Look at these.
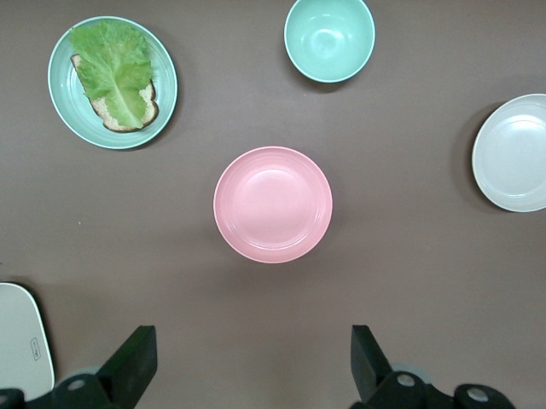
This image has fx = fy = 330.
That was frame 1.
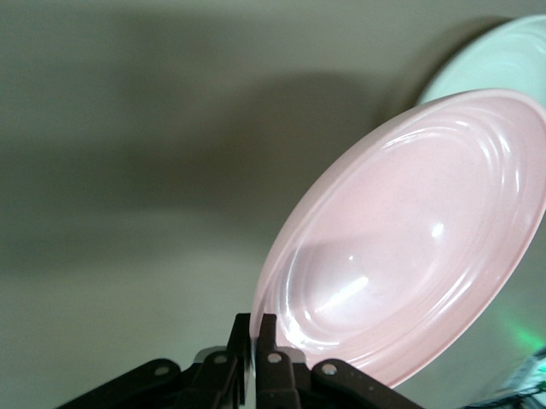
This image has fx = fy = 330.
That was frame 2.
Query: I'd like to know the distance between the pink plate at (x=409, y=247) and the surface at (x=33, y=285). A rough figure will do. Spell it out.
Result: thirty-three centimetres
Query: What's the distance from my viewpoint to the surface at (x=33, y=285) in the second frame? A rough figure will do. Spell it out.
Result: thirty-one centimetres
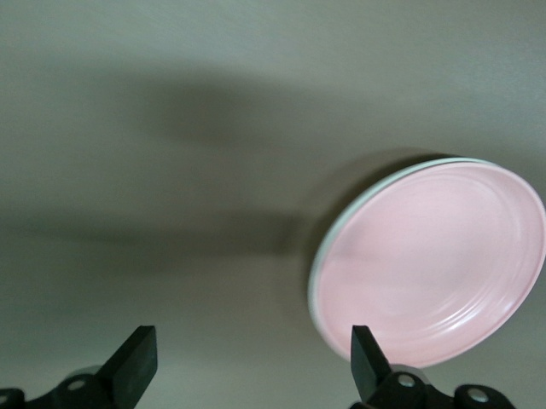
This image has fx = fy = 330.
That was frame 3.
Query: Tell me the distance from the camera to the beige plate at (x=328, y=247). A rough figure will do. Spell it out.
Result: twenty-five centimetres
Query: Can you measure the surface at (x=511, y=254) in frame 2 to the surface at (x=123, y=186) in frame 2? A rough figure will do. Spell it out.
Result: twenty-nine centimetres
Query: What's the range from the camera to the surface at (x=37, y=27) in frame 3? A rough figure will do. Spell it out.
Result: seventeen centimetres
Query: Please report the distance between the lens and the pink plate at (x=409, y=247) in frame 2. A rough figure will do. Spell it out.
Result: eighteen centimetres
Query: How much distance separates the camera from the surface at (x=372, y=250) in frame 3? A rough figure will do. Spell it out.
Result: twenty-seven centimetres
